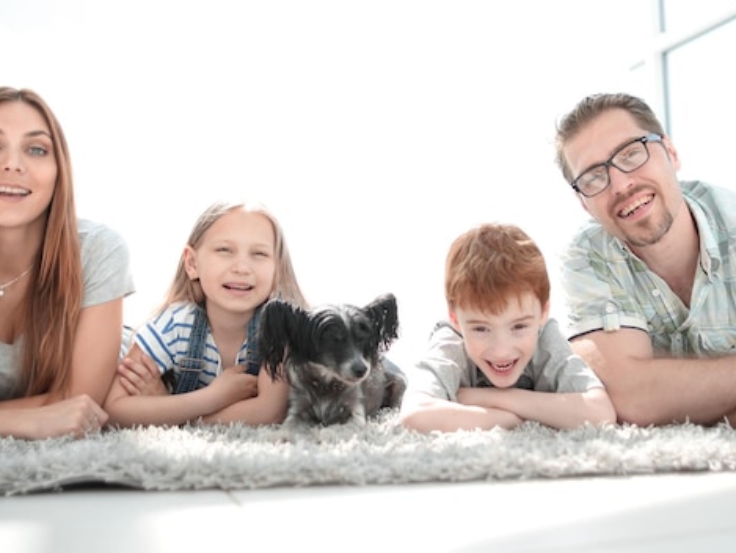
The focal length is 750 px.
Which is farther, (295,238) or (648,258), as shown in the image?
(295,238)

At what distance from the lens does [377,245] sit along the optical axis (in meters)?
4.47

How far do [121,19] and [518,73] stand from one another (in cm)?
240

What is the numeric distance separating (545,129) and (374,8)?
4.26 feet

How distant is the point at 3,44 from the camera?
422 cm

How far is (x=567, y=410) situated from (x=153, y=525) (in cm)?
117

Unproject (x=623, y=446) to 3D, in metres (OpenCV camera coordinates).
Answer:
(0.54, 0.36, 1.57)

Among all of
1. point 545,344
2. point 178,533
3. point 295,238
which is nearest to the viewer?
point 178,533

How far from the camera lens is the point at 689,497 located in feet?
4.02

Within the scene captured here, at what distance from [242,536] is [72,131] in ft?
11.9

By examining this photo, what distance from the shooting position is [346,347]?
6.86ft

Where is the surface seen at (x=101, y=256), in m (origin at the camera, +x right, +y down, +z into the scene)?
(-0.82, -0.06, 2.35)

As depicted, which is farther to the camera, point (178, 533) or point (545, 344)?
point (545, 344)

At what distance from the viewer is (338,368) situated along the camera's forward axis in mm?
2078

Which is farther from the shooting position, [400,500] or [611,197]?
[611,197]

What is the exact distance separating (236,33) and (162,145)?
0.81 meters

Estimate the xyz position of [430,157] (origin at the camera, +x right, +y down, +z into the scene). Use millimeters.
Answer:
(382, -720, 4575)

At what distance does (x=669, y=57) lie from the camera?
195 inches

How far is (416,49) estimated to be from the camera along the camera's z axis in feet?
15.2

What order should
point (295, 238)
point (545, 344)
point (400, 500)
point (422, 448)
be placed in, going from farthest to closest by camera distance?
point (295, 238)
point (545, 344)
point (422, 448)
point (400, 500)

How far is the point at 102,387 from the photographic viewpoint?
228cm

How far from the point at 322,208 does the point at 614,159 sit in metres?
2.38

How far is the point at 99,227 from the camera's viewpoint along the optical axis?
2.44 meters
